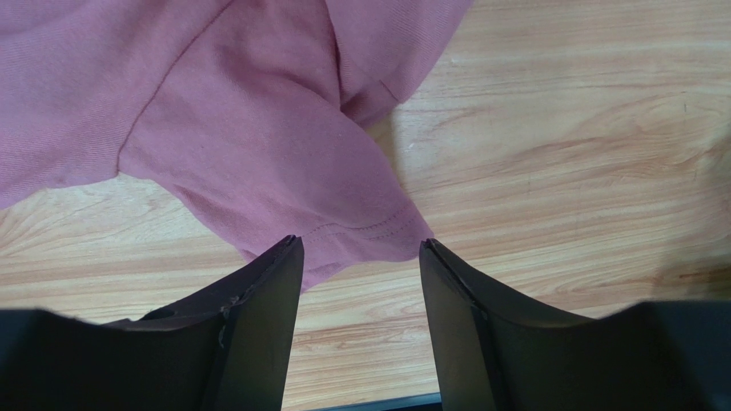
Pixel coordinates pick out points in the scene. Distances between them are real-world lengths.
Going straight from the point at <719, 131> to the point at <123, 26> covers 27.6 cm.
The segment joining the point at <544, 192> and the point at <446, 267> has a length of 11.2 cm.
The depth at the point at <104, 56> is 13.7 cm.
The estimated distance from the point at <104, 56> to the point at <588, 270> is 26.0 cm.
